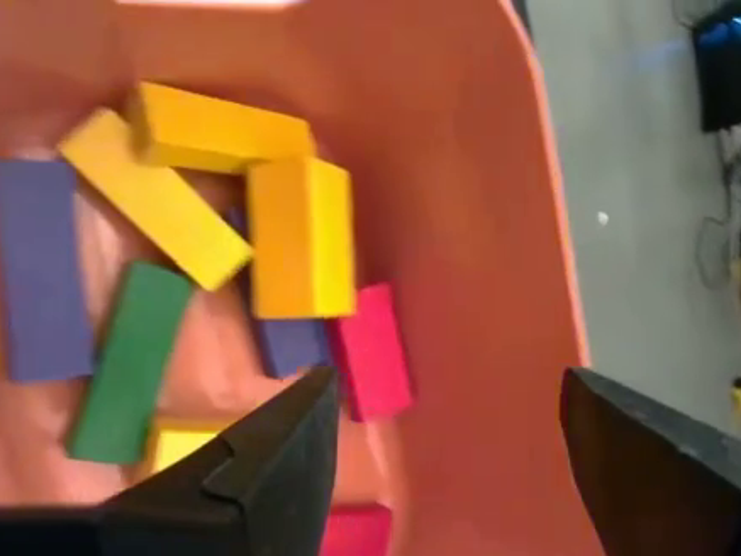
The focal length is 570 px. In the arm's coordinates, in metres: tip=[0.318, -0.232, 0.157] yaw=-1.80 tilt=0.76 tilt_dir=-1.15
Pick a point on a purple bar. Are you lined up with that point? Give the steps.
Purple bar: at (36, 263)
Spot straight below the gripper: (193, 374)
Offset right in the picture ≈ -0.059 m
Offset up in the picture ≈ 0.040 m
Picture right, in the arm's axes = (cos(yaw), sin(yaw)) = (cos(-1.80), sin(-1.80)) = (-0.227, -0.974)
Picture up, in the arm's axes = (-sin(yaw), cos(yaw)) = (0.974, -0.227)
Move = offset right × picture right + offset up × picture up = -0.059 × (-0.227, -0.974) + 0.040 × (0.974, -0.227) = (0.052, 0.048) m
New position = tip + move = (0.318, -0.232) + (0.052, 0.048) = (0.370, -0.184) m
Distance to move = √(0.052² + 0.048²) = 0.071 m
Lined up (within 0.02 m)? 0.071 ≥ 0.02, so no
